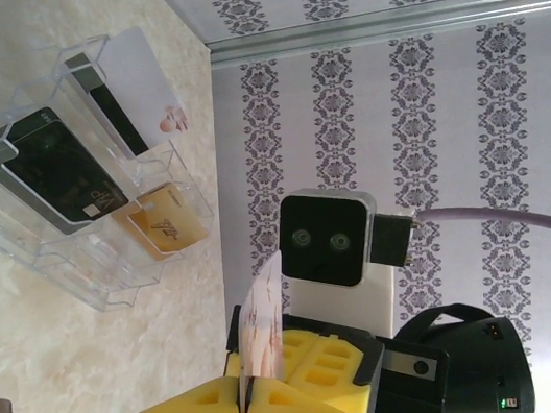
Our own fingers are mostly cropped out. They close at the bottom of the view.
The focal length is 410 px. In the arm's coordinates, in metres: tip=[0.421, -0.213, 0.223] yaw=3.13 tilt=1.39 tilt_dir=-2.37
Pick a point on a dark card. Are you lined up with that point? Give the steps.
Dark card: at (60, 173)
Spot straight below the gripper: left of the image
Offset right in the image ≈ 0.099 m
Offset up in the image ≈ 0.127 m
Image right, in the arm's axes = (cos(yaw), sin(yaw)) = (cos(3.13), sin(3.13)) = (-1.000, 0.012)
Image up, in the arm's axes = (-sin(yaw), cos(yaw)) = (-0.012, -1.000)
Move = offset right × image right + offset up × image up = 0.099 × (-1.000, 0.012) + 0.127 × (-0.012, -1.000) = (-0.101, -0.126) m
Goal = tip + move = (0.421, -0.213) + (-0.101, -0.126) = (0.320, -0.339) m
Distance to move = √((-0.101)² + (-0.126)²) = 0.161 m
Lined up (within 0.02 m)? 0.161 ≥ 0.02, so no
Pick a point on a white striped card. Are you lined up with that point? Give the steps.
White striped card: at (133, 90)
Spot straight below the gripper: left of the image
Offset right in the image ≈ 0.100 m
Offset up in the image ≈ 0.182 m
Image right, in the arm's axes = (cos(yaw), sin(yaw)) = (cos(3.13), sin(3.13)) = (-1.000, 0.012)
Image up, in the arm's axes = (-sin(yaw), cos(yaw)) = (-0.012, -1.000)
Move = offset right × image right + offset up × image up = 0.100 × (-1.000, 0.012) + 0.182 × (-0.012, -1.000) = (-0.102, -0.181) m
Goal = tip + move = (0.421, -0.213) + (-0.102, -0.181) = (0.319, -0.394) m
Distance to move = √((-0.102)² + (-0.181)²) = 0.208 m
Lined up (within 0.02 m)? 0.208 ≥ 0.02, so no
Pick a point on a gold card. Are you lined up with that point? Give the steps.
Gold card: at (164, 220)
Spot straight below the gripper: left of the image
Offset right in the image ≈ 0.201 m
Offset up in the image ≈ 0.132 m
Image right, in the arm's axes = (cos(yaw), sin(yaw)) = (cos(3.13), sin(3.13)) = (-1.000, 0.012)
Image up, in the arm's axes = (-sin(yaw), cos(yaw)) = (-0.012, -1.000)
Move = offset right × image right + offset up × image up = 0.201 × (-1.000, 0.012) + 0.132 × (-0.012, -1.000) = (-0.203, -0.130) m
Goal = tip + move = (0.421, -0.213) + (-0.203, -0.130) = (0.218, -0.343) m
Distance to move = √((-0.203)² + (-0.130)²) = 0.241 m
Lined up (within 0.02 m)? 0.241 ≥ 0.02, so no
